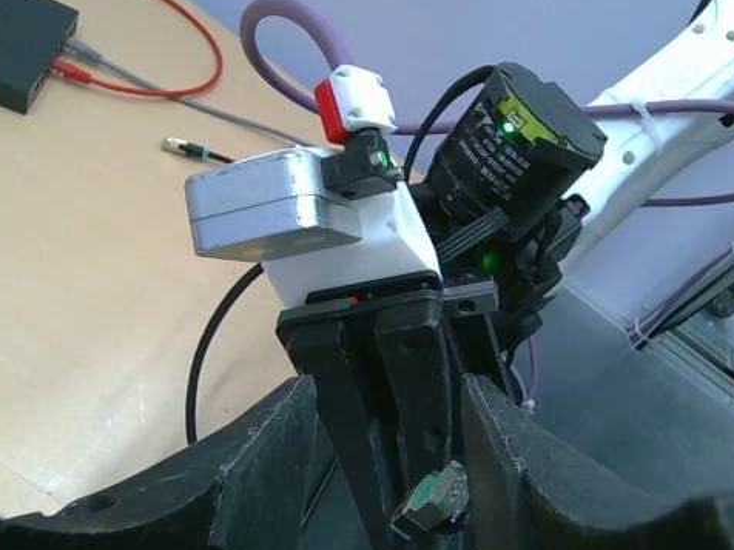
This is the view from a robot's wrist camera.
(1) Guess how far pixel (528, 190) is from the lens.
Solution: Approx. 24.3 cm
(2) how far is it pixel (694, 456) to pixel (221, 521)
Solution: Approx. 80.3 cm
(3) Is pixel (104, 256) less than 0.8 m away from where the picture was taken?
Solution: Yes
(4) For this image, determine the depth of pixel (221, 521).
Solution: Approx. 7.0 cm
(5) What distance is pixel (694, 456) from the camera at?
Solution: Approx. 71.7 cm
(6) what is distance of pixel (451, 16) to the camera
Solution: Approx. 72.1 cm
